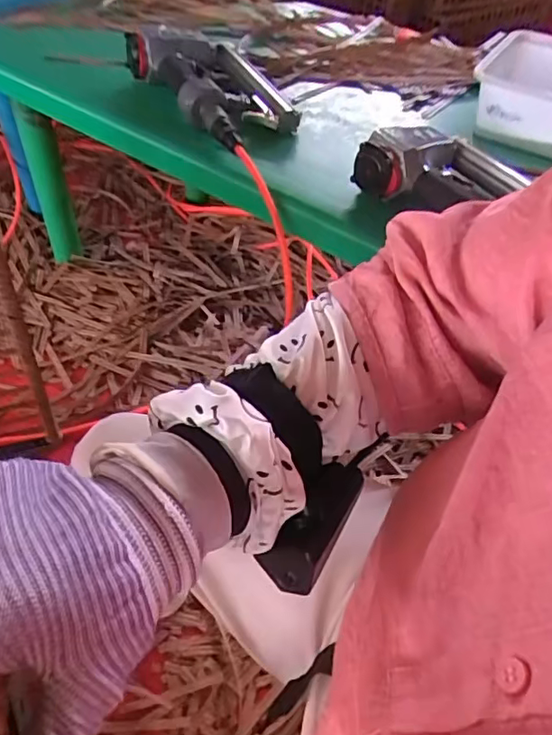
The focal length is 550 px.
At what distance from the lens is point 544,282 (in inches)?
9.08

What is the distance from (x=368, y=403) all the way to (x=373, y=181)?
14.64 inches

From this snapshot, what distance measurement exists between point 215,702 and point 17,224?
109.7 cm

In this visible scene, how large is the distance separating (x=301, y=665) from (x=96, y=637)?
0.283 m

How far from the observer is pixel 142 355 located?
3.450ft

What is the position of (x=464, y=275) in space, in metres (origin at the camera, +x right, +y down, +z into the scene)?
(0.090, -0.044, 0.263)

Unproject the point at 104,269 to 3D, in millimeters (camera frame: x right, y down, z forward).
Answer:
(-371, -212, 1178)

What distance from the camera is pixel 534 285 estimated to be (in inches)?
9.18

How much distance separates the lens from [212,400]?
0.227m

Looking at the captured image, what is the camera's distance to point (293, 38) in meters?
0.870

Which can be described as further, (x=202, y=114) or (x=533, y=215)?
(x=202, y=114)

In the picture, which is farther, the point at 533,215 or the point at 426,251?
the point at 426,251

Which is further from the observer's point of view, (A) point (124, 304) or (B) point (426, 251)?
(A) point (124, 304)

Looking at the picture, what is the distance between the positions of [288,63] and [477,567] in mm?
811

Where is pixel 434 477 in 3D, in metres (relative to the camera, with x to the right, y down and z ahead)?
(0.072, 0.050, 0.249)

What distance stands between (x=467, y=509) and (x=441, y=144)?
49.5cm

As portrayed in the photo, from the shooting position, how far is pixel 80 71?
2.511 feet

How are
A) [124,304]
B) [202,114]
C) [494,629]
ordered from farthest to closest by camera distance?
[124,304] > [202,114] > [494,629]

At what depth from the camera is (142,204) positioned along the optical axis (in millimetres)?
1400

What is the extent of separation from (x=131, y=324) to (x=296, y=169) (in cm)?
59.2

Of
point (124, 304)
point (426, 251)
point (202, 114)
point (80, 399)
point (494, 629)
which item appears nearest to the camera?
point (494, 629)

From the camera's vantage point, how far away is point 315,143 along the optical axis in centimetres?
68.6

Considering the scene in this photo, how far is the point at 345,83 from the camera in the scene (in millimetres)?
784
